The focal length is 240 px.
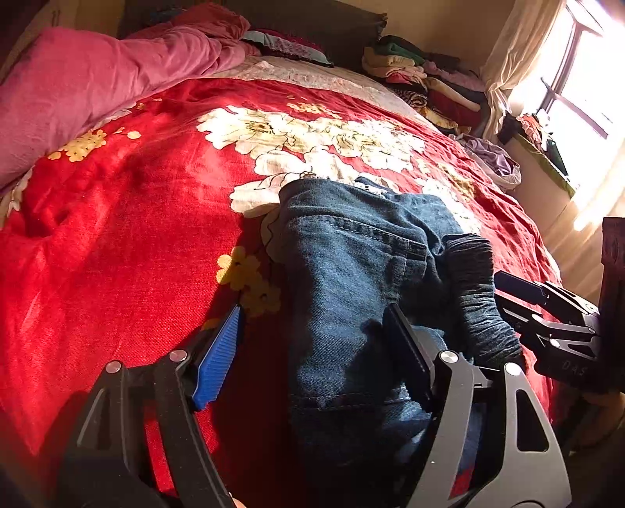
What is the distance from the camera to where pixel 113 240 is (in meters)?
0.125

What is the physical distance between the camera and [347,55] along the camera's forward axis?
142.2 cm

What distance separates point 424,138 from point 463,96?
1449 millimetres

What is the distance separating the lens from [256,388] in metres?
0.103

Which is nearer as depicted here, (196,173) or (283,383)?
(283,383)

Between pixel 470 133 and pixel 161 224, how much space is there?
2.023 m

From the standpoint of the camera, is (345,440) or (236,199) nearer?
(345,440)

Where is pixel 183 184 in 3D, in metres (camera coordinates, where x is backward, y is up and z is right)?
(-0.162, 0.050, -0.099)

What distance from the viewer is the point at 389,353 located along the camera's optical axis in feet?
0.314

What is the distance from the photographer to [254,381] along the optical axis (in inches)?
4.15

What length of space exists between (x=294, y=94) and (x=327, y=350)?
50.4cm

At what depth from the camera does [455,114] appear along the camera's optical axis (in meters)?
1.326

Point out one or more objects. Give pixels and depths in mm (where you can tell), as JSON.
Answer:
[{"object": "window", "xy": [578, 78]}, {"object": "red flowered blanket", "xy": [117, 254], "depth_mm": 120}]

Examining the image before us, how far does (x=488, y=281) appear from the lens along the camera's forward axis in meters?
0.122

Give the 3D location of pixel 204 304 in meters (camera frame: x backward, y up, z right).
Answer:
(-0.121, -0.031, -0.060)

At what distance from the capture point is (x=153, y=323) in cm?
10.4

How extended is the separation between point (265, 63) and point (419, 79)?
44.58 inches

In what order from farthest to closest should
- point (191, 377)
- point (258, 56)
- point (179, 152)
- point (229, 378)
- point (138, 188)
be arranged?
point (258, 56) > point (179, 152) > point (138, 188) > point (229, 378) > point (191, 377)
